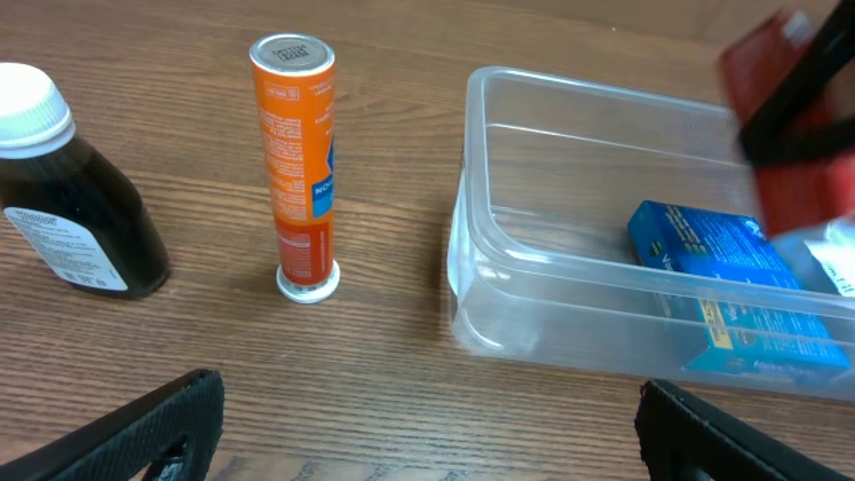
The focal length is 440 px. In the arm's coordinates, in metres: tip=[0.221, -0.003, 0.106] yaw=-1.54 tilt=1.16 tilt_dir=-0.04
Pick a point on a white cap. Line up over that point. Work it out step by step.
White cap: pixel (36, 124)
Going straight down, the gripper lands: below the image
Offset right in the image: about -0.135 m
Offset up in the image: about 0.091 m
Image right, in the arm's axes = (cos(yaw), sin(yaw)) = (cos(-1.54), sin(-1.54)) = (0.031, -1.000)
Image up, in the arm's axes = (-sin(yaw), cos(yaw)) = (1.000, 0.031)
Move = offset right * image right + offset up * image up = -0.135 * (0.031, -1.000) + 0.091 * (1.000, 0.031) = (0.087, 0.138) m
New position = tip + move = (0.221, -0.003) + (0.087, 0.138) = (0.308, 0.135) m
Distance to move = sqrt(0.087^2 + 0.138^2) = 0.163 m
Lined up already (within 0.02 m)? 0.163 >= 0.02, so no
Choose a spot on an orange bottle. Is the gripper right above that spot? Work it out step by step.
Orange bottle: pixel (291, 58)
Going straight down, the gripper lands: below the image
Offset right in the image: about -0.048 m
Offset up in the image: about 0.101 m
Image right, in the arm's axes = (cos(yaw), sin(yaw)) = (cos(-1.54), sin(-1.54)) = (0.031, -1.000)
Image up, in the arm's axes = (-sin(yaw), cos(yaw)) = (1.000, 0.031)
Move = offset right * image right + offset up * image up = -0.048 * (0.031, -1.000) + 0.101 * (1.000, 0.031) = (0.100, 0.051) m
New position = tip + move = (0.221, -0.003) + (0.100, 0.051) = (0.321, 0.048) m
Distance to move = sqrt(0.100^2 + 0.051^2) = 0.112 m
Lined up (within 0.02 m)? 0.112 >= 0.02, so no
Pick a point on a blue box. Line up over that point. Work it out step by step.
Blue box: pixel (692, 241)
Going straight down, the gripper lands: below the image
Offset right in the image: about 0.177 m
Offset up in the image: about 0.136 m
Image right, in the arm's axes = (cos(yaw), sin(yaw)) = (cos(-1.54), sin(-1.54)) = (0.031, -1.000)
Image up, in the arm's axes = (-sin(yaw), cos(yaw)) = (1.000, 0.031)
Move = offset right * image right + offset up * image up = 0.177 * (0.031, -1.000) + 0.136 * (1.000, 0.031) = (0.141, -0.173) m
New position = tip + move = (0.221, -0.003) + (0.141, -0.173) = (0.362, -0.176) m
Distance to move = sqrt(0.141^2 + (-0.173)^2) = 0.223 m
Lined up already (within 0.02 m)? 0.223 >= 0.02, so no
